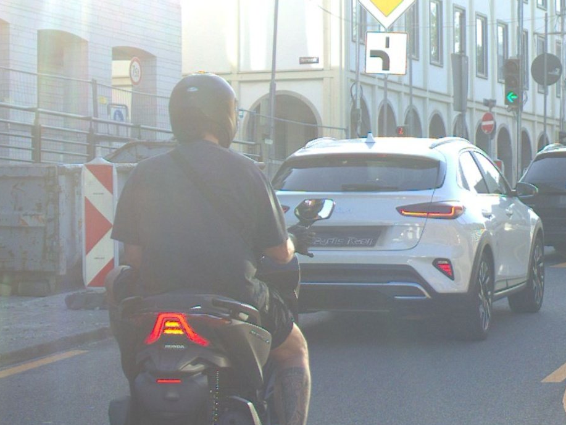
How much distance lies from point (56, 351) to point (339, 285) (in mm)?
2028

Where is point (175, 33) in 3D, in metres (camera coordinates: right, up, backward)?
(-2.37, 3.91, -46.64)

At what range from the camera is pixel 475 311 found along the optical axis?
14778mm

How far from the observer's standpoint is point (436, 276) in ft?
47.9

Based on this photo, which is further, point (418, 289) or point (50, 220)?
point (50, 220)

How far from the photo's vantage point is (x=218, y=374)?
7.38 m

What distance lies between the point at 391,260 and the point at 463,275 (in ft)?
1.72

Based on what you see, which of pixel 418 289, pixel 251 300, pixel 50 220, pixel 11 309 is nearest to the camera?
pixel 251 300

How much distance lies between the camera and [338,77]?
59.5m

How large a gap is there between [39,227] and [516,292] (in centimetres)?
636

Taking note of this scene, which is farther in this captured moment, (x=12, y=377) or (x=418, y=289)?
(x=418, y=289)

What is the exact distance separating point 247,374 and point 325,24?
52.4 meters

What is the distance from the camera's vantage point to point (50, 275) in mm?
20861

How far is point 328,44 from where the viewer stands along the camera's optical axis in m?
59.6

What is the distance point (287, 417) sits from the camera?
8.38m

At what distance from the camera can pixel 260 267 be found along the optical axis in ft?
25.8

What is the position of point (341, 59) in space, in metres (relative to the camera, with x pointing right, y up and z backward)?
(1.62, 4.26, -59.37)

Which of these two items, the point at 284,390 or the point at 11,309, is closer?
the point at 284,390

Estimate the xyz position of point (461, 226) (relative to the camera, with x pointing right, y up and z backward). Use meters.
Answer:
(1.24, -0.10, -14.73)

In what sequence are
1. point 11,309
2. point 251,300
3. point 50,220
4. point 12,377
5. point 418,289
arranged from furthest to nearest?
1. point 50,220
2. point 11,309
3. point 418,289
4. point 12,377
5. point 251,300

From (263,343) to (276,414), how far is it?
2.30ft

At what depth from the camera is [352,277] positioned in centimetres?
1474

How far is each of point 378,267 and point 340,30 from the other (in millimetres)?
45162
